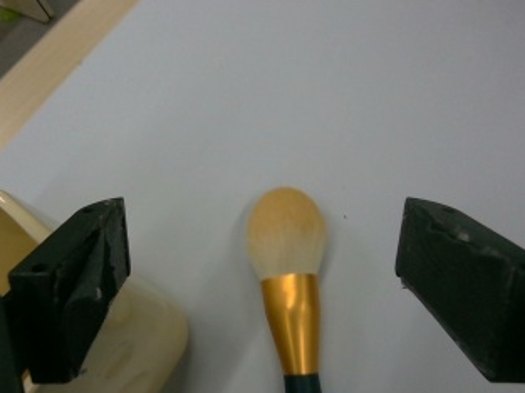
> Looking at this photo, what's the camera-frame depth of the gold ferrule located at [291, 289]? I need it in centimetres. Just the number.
17.9
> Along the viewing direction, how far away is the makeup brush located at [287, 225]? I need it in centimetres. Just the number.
18.8
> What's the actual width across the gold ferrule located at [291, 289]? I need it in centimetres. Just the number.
2.3
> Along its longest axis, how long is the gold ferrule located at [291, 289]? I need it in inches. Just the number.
1.8
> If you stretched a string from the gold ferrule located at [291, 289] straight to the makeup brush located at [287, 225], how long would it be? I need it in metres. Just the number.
0.032
